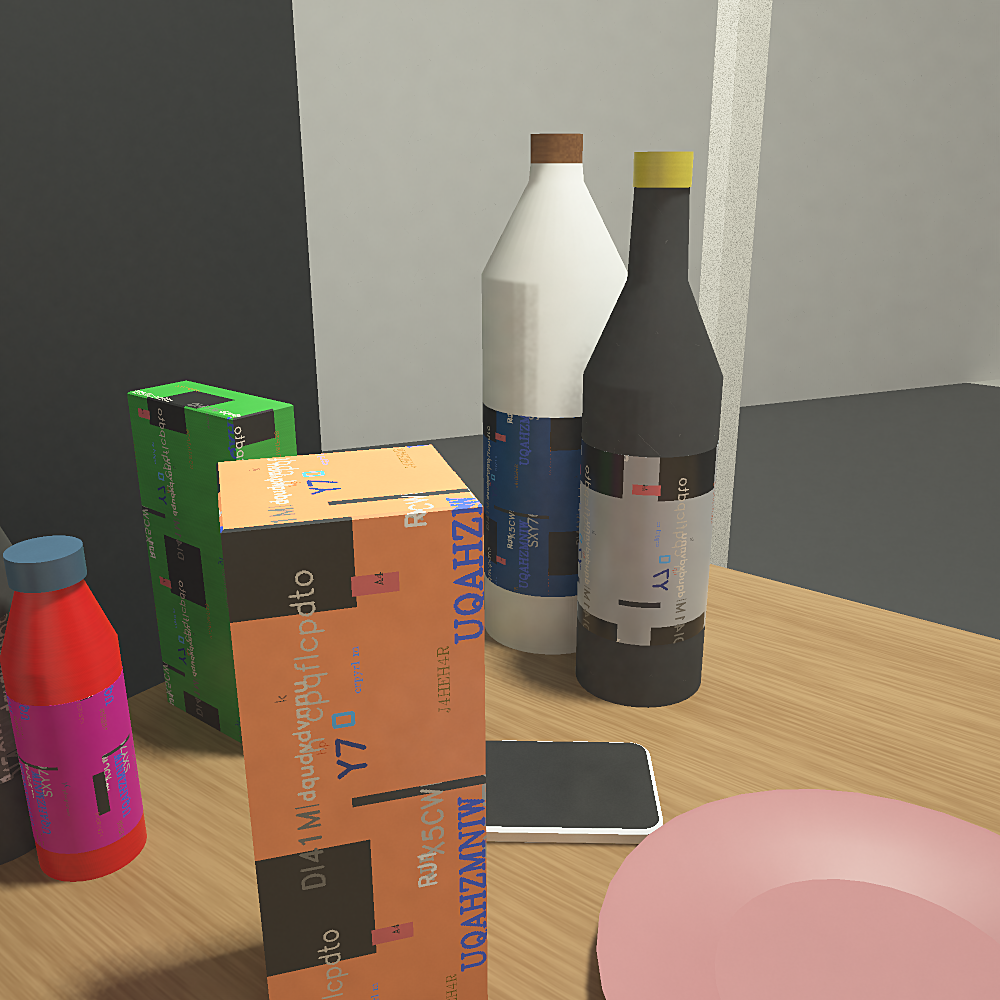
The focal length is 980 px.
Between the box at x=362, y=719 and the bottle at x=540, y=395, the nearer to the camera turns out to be the box.
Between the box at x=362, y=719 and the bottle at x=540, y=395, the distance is 305 millimeters.
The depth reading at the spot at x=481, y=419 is 3625 millimeters.
